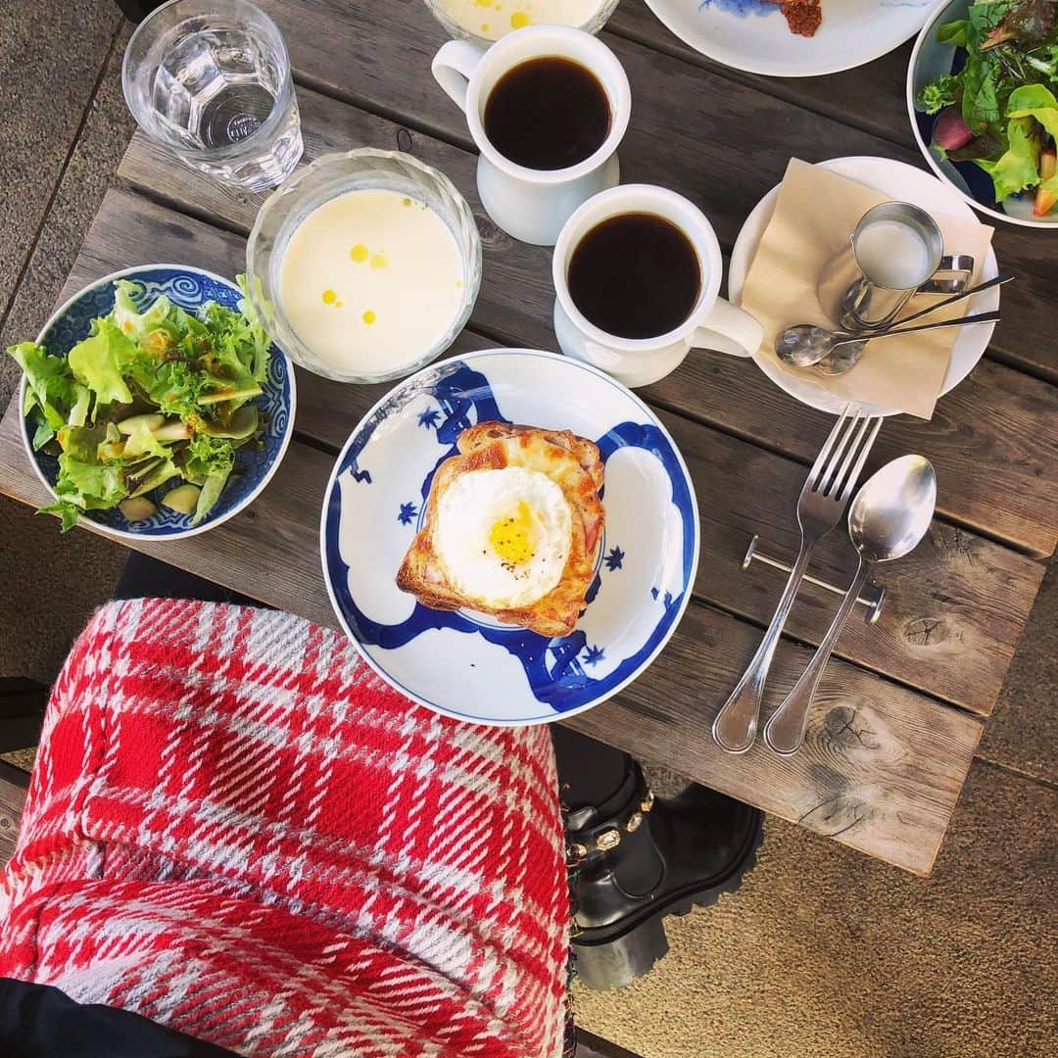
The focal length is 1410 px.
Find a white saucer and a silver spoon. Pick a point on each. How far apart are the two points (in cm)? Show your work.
White saucer: at (906, 193), depth ≈ 75.1 cm
Silver spoon: at (874, 541), depth ≈ 76.0 cm
Gap in the image plane ≈ 18.6 cm
Depth gap = 76.0 - 75.1 = 0.9 cm
Total distance = √(gap in the image plane² + depth gap²) = √(18.6² + 0.9²) = 18.6 cm
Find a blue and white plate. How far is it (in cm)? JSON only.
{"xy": [472, 638], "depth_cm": 76.7}
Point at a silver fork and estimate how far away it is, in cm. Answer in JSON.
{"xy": [811, 525], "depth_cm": 76.7}
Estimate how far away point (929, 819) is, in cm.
77.9
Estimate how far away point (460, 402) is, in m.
0.767
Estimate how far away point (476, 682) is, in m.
0.762
